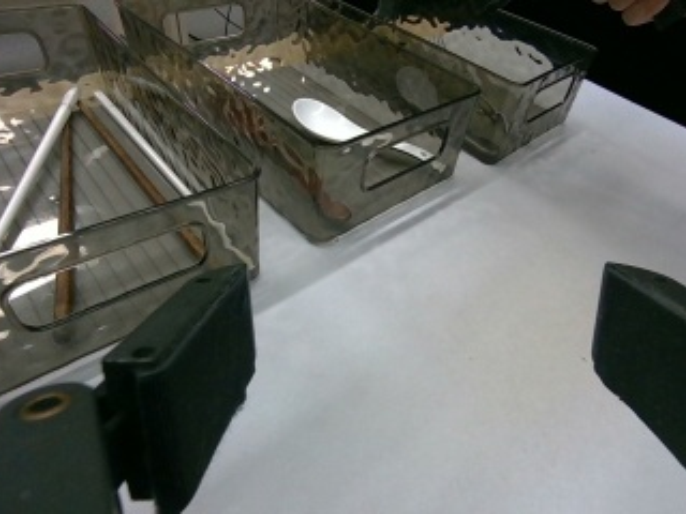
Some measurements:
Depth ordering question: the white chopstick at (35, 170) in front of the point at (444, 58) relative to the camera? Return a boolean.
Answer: true
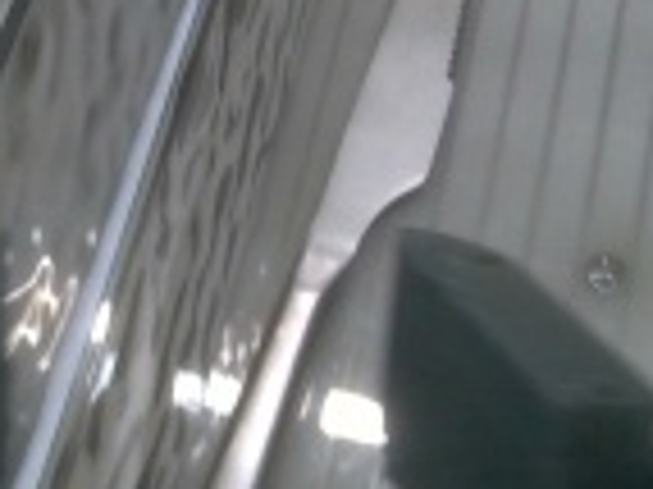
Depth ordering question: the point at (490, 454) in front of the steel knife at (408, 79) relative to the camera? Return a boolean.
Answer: true
